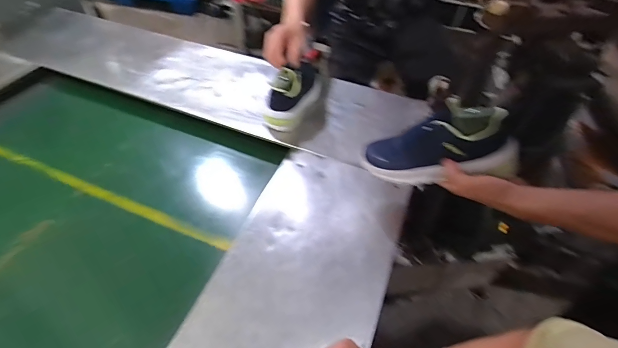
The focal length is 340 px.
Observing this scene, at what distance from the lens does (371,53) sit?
1188 mm

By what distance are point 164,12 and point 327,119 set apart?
2.291 metres

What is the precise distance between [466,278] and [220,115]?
0.981 meters

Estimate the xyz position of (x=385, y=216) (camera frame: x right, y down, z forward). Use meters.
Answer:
(0.145, 0.081, 0.634)

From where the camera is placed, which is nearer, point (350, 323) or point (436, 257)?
point (350, 323)

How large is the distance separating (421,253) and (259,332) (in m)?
0.669

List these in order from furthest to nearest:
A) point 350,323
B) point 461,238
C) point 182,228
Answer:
1. point 461,238
2. point 182,228
3. point 350,323

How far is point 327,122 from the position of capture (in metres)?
0.806

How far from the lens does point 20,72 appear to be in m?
0.905

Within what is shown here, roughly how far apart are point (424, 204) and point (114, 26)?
1.084m

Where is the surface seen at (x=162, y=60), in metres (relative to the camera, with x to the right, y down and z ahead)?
(-0.409, -0.315, 0.938)

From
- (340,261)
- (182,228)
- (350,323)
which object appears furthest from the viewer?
(182,228)

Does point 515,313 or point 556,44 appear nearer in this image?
point 556,44

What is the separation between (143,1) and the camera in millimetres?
2386

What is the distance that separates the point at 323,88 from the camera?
863 millimetres

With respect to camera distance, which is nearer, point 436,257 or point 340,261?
point 340,261

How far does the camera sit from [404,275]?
1.051 m

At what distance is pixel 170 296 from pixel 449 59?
1031mm

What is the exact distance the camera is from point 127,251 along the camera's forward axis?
73.1 cm

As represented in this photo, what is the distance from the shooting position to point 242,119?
789mm

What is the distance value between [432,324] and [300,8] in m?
1.038

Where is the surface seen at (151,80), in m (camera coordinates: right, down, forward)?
(-0.418, -0.247, 0.891)

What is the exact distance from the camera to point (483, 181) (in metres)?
0.480
